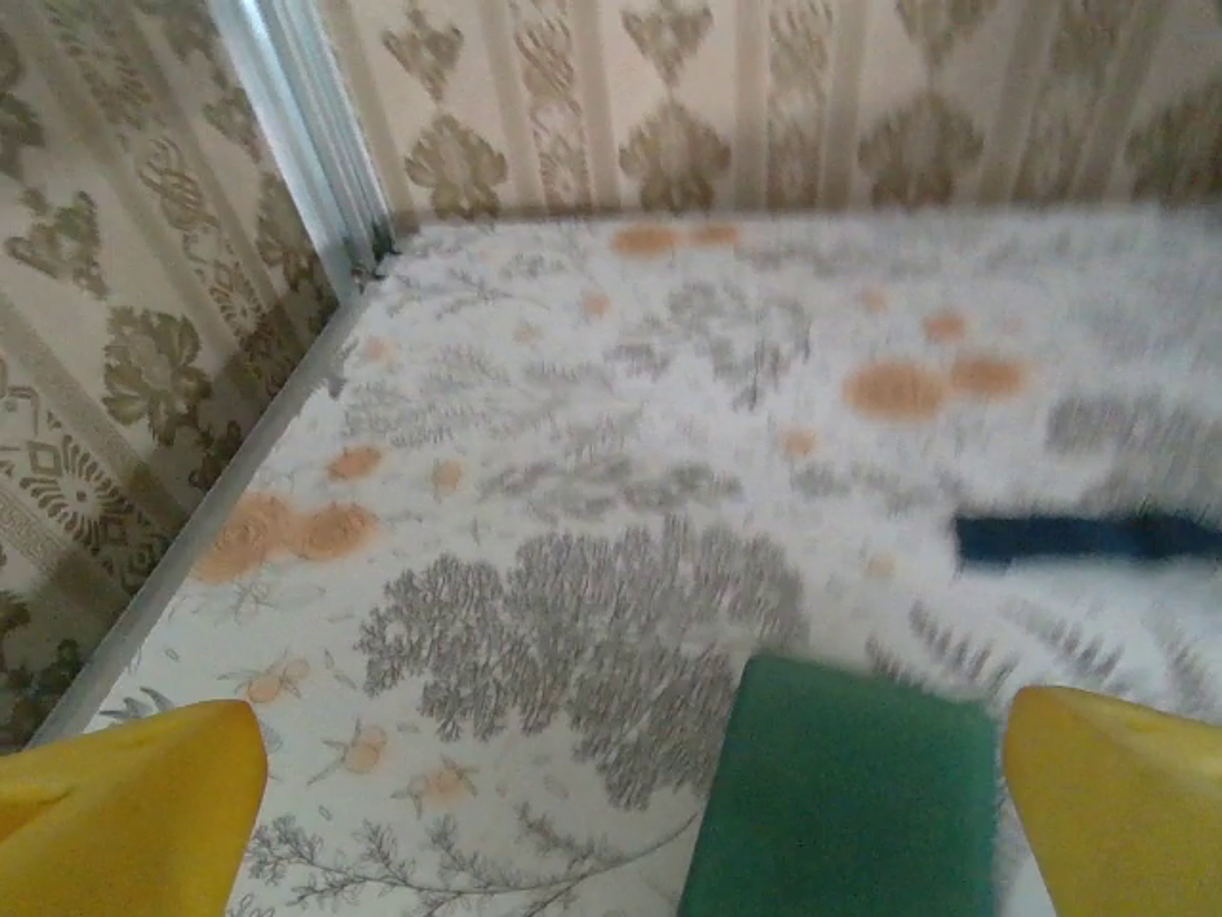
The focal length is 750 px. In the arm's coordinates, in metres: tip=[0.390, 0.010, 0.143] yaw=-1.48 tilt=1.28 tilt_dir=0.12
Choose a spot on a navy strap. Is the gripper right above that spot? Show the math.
Navy strap: pixel (1089, 539)
Where the gripper would land: below the picture
Error right in the picture ≈ 0.149 m
Error up in the picture ≈ 0.123 m
Picture right, in the arm's axes = (cos(yaw), sin(yaw)) = (cos(-1.48), sin(-1.48)) = (0.091, -0.996)
Picture up, in the arm's axes = (-sin(yaw), cos(yaw)) = (0.996, 0.091)
Move = error right × picture right + error up × picture up = 0.149 × (0.091, -0.996) + 0.123 × (0.996, 0.091) = (0.136, -0.137) m
New position = tip + move = (0.390, 0.010) + (0.136, -0.137) = (0.526, -0.127) m
Distance to move = √(0.136² + (-0.137)²) = 0.193 m
Lined up (within 0.02 m)? 0.193 ≥ 0.02, so no
